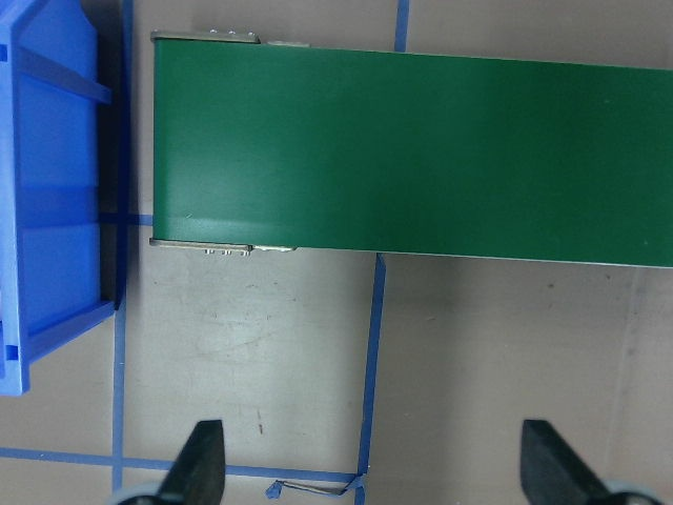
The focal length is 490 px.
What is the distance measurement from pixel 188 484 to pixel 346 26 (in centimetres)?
40.6

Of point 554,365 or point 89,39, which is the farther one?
point 554,365

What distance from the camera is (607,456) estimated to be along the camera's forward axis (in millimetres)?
478

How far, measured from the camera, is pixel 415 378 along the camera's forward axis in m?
0.467

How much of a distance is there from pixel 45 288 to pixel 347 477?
1.048 ft

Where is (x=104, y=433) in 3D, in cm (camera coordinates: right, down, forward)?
(-22.9, 17.5, 47.4)

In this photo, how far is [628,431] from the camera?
47.5 centimetres

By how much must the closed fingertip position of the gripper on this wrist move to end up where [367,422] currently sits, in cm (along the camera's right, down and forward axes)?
(1.5, 10.5, 31.3)

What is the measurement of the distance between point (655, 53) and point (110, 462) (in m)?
0.635

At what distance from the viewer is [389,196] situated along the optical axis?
377 millimetres

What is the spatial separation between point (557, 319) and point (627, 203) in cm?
13.1

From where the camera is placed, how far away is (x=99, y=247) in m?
0.449

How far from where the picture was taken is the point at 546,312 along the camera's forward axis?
45.9cm

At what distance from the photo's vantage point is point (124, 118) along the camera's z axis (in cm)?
43.7

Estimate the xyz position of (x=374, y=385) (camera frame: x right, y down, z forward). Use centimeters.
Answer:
(3.4, 12.6, 46.8)

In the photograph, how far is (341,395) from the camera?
0.470m

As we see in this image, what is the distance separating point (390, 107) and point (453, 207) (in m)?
0.090

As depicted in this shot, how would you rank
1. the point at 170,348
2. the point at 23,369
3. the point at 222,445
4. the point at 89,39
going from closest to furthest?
the point at 222,445
the point at 23,369
the point at 89,39
the point at 170,348

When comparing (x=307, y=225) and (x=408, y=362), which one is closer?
(x=307, y=225)

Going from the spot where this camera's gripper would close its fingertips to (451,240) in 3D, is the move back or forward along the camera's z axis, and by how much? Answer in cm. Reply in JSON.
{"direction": "forward", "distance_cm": 21.9}

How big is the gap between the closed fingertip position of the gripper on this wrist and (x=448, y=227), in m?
0.243

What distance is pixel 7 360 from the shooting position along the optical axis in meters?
0.321

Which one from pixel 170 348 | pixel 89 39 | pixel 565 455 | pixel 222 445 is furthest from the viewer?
pixel 170 348

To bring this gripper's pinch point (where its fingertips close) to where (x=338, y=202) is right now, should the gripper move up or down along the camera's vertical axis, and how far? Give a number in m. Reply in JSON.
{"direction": "up", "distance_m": 0.098}

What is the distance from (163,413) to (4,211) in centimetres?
24.8

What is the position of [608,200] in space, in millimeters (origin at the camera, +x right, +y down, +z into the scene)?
(209, -42, 378)

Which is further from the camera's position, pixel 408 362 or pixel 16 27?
pixel 408 362
